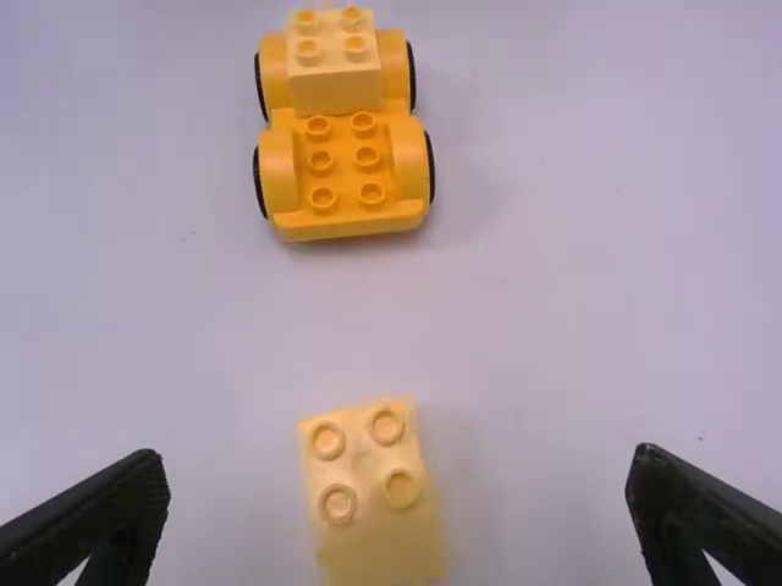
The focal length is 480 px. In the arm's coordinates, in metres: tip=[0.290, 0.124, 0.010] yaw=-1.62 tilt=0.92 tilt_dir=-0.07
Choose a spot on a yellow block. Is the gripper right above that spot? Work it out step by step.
Yellow block: pixel (373, 507)
Spot straight below the gripper: (393, 489)
Gap right in the picture ~ -0.005 m
Gap up in the picture ~ -0.004 m
Picture right, in the arm's axes = (cos(yaw), sin(yaw)) = (cos(-1.62), sin(-1.62)) = (-0.049, -0.999)
Picture up, in the arm's axes = (-sin(yaw), cos(yaw)) = (0.999, -0.049)
Move = gap right * picture right + gap up * picture up = -0.005 * (-0.049, -0.999) + (-0.004) * (0.999, -0.049) = (-0.004, 0.005) m
Target = tip + move = (0.290, 0.124) + (-0.004, 0.005) = (0.286, 0.129) m
Length of the move = sqrt((-0.004)**2 + 0.005**2) = 0.006 m
Lined up (within 0.02 m)? 0.006 < 0.02, so yes
